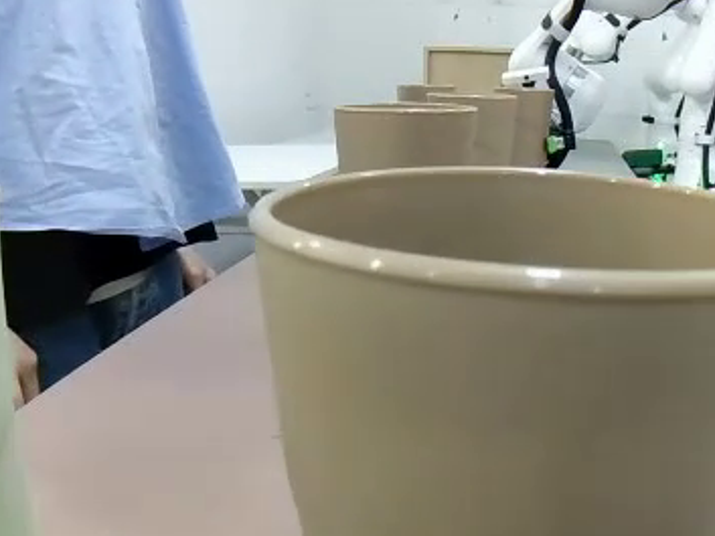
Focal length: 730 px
<question>Quick one: how much further out is pixel (580,9) than pixel (472,494), in cm? Just the number.</question>
<answer>107.9</answer>
<question>how far apart pixel (404,316) and pixel (580,9)
In cm, please. Just the number.</question>
<answer>122.6</answer>
<question>What depth does the camera see pixel (177,59) at, in cm? Just the number.</question>
<answer>76.4</answer>
